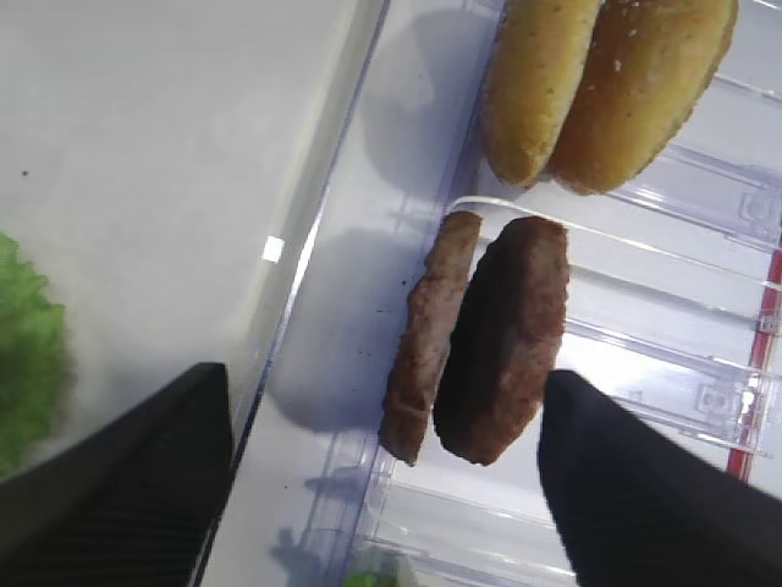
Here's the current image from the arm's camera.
Q: If the photo were read like a map with north at the top, which of the red strip at column 739, row 461 or the lettuce at column 31, row 321 would be further north?
A: the lettuce
Q: One person says the lettuce at column 31, row 321 is left of the red strip at column 739, row 461 in the camera view; another says right. Which word did the correct person use: right or left?
A: left
Q: If the wrist camera were rolled a half turn about its viewing axis before the shot, which side of the lettuce at column 31, row 321 would the red strip at column 739, row 461 appear on, right or left?
A: left
